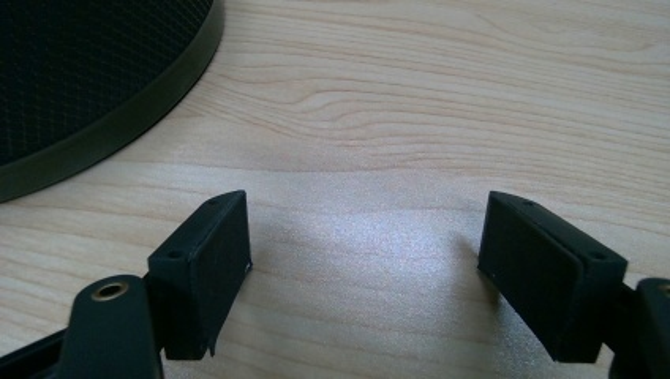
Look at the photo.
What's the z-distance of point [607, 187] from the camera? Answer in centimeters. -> 11.9 cm
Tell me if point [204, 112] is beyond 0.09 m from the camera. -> yep
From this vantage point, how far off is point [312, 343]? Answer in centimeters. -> 9.4 cm
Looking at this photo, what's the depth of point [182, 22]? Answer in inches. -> 4.9 in
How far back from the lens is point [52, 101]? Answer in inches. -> 3.9 in
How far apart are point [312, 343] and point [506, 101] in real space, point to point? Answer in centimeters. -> 11.7 cm
